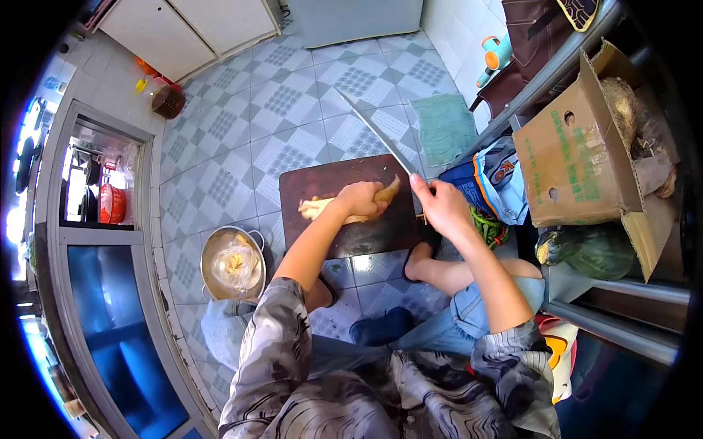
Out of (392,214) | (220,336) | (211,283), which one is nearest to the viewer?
(220,336)

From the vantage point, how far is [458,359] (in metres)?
0.315

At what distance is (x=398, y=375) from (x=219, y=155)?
98.4 centimetres

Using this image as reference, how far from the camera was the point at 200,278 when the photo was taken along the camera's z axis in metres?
0.810

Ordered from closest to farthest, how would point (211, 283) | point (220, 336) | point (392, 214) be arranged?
point (220, 336)
point (392, 214)
point (211, 283)

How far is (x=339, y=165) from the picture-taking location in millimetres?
591

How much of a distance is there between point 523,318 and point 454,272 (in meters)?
0.226

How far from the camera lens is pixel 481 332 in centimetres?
31.4

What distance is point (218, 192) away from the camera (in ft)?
2.598

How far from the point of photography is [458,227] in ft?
0.947

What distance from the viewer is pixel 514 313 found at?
0.780ft

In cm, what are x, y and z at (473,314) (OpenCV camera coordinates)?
(20.6, 15.6, 33.6)

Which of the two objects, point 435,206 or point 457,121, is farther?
point 457,121

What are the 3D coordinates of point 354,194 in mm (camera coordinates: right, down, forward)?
(-2, -61, 445)

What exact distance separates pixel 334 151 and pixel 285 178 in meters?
0.241

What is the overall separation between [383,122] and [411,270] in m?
0.519

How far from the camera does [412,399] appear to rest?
0.251 m

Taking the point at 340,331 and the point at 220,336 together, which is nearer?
the point at 220,336

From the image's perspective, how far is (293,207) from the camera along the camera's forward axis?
0.607m

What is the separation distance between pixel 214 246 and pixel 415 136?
33.04 inches

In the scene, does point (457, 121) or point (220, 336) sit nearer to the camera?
point (220, 336)

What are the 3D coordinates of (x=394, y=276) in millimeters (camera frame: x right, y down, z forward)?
(131, 168, 730)

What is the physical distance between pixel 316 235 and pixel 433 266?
0.333m
